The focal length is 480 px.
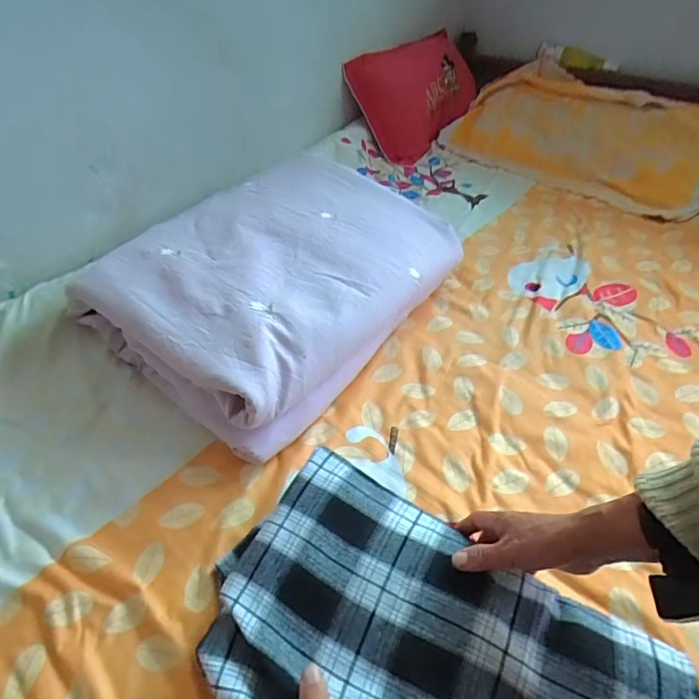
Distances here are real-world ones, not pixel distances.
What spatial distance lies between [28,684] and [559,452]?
63.1 centimetres

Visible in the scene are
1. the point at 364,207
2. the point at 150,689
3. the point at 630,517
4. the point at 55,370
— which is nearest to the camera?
the point at 630,517

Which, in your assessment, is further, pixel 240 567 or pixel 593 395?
pixel 593 395

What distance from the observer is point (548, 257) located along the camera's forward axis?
972mm

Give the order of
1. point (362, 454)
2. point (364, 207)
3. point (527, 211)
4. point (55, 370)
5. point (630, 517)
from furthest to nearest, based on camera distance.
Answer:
point (527, 211)
point (364, 207)
point (55, 370)
point (362, 454)
point (630, 517)

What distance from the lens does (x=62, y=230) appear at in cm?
81.0

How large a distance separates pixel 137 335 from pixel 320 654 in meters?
0.427

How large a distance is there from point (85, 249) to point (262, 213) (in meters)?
0.334

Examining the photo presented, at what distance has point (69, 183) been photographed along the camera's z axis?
79.0 cm

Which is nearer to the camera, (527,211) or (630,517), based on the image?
(630,517)

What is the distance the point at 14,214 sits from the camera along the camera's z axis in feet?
2.445

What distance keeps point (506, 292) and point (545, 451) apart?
1.151ft

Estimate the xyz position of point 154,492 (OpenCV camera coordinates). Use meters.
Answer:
(-0.244, 0.179, 0.596)

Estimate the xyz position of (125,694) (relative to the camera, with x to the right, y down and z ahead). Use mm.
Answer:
(-210, 324, 446)

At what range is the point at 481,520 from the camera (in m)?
0.500

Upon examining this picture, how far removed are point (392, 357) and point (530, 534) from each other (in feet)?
1.268

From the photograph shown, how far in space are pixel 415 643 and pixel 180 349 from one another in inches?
15.98

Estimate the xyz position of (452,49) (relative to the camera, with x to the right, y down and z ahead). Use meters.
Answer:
(0.296, -0.865, 1.370)

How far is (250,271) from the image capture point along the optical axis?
0.675 metres

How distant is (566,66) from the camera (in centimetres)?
129.9

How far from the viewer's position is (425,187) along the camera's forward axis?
119.7 centimetres

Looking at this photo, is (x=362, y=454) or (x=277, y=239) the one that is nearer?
(x=362, y=454)

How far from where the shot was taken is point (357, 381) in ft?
2.393
